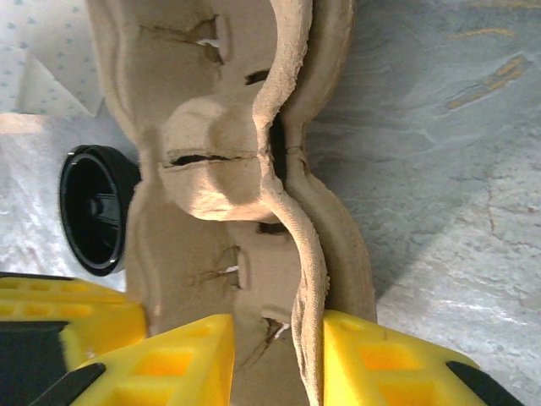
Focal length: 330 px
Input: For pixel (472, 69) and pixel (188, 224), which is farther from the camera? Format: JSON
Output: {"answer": "pixel (188, 224)"}
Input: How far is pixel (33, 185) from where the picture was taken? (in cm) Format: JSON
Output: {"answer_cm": 36.8}
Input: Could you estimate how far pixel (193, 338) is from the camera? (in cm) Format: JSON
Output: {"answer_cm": 7.5}
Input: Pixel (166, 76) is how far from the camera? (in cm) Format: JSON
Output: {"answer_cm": 14.2}
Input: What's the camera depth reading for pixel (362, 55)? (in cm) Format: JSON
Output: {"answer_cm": 12.8}
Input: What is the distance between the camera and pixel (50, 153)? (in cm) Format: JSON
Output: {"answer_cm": 32.6}
